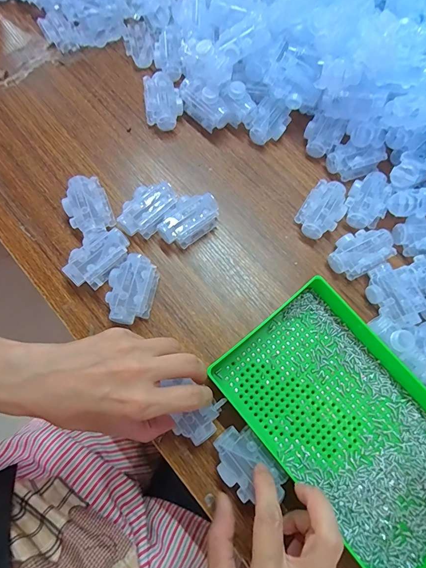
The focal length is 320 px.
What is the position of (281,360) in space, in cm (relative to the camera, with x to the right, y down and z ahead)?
(6.8, 7.7, 32.0)

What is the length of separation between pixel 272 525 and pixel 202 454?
92mm

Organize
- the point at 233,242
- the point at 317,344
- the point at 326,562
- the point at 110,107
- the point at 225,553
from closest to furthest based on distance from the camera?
the point at 326,562
the point at 225,553
the point at 317,344
the point at 233,242
the point at 110,107

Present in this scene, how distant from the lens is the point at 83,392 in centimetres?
22.0

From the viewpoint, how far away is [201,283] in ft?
1.154

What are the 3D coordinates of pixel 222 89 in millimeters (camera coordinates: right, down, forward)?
(11, -236, 387)

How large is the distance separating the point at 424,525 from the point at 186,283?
0.310 meters

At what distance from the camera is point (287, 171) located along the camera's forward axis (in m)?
0.402

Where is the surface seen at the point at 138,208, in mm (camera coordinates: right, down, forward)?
(-80, -82, 343)

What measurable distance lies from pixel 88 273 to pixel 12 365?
0.387 feet

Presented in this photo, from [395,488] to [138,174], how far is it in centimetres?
41.4

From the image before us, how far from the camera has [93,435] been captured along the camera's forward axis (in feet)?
1.296

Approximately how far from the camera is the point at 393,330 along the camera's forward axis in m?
0.311

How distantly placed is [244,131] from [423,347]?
324mm

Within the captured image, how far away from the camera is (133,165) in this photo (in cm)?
38.6

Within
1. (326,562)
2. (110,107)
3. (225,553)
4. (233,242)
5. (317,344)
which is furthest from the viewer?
(110,107)

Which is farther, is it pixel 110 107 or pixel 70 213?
pixel 110 107

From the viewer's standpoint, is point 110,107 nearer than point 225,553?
No

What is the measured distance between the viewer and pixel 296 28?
37.3 cm

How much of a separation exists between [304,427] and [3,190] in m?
0.410

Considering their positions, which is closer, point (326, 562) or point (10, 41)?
point (326, 562)

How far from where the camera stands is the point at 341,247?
1.153 ft

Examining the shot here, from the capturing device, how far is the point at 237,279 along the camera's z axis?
35.6 cm
